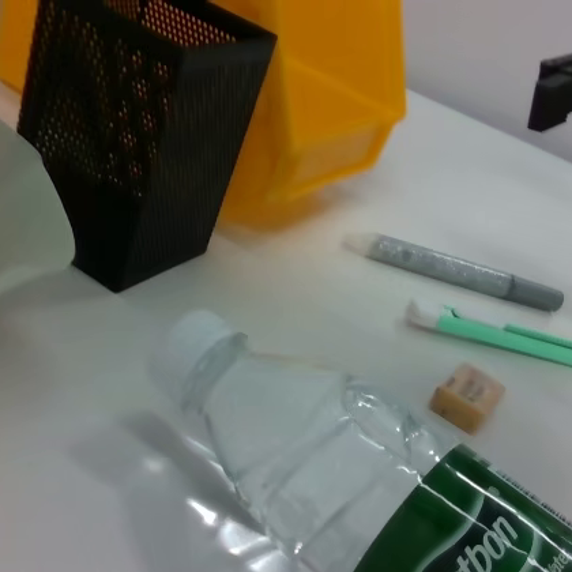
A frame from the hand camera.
How wide should I open the fingers to get around the eraser (cm)? -> roughly 2.3 centimeters
Which is further off, the bottle or the eraser? -> the eraser
